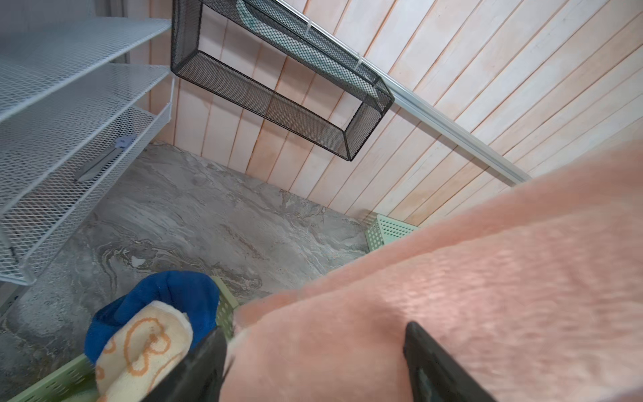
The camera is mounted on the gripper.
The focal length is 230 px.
Question: To set a cup down right next to the orange-and-cream patterned towel near (148, 346), which side of the image should it go on, left or right?
Answer: Left

Question: Suppose the image were accidentally flipped top-to-bottom. On which side of centre would the blue cloth near (186, 289) then be, right or left?
Answer: Left

Question: Pulling the yellow-green basket near (70, 384) to centre it in the picture: is the trailing edge its left or right side?
Answer: Left

